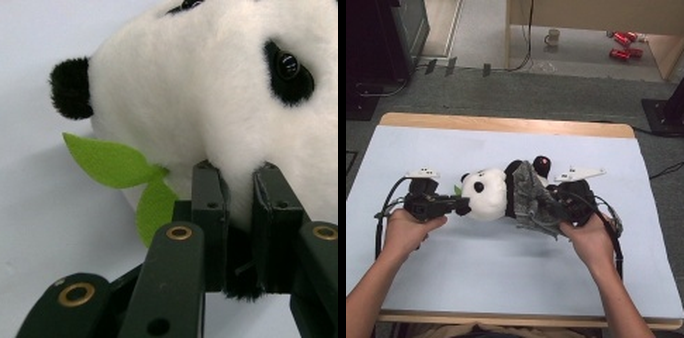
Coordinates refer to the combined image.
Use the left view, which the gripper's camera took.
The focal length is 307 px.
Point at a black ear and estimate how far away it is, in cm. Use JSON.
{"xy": [71, 87], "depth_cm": 12.4}
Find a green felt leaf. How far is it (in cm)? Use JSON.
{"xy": [116, 163], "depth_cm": 12.5}
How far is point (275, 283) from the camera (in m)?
0.08
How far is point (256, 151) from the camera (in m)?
0.10
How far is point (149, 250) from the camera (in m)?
0.07
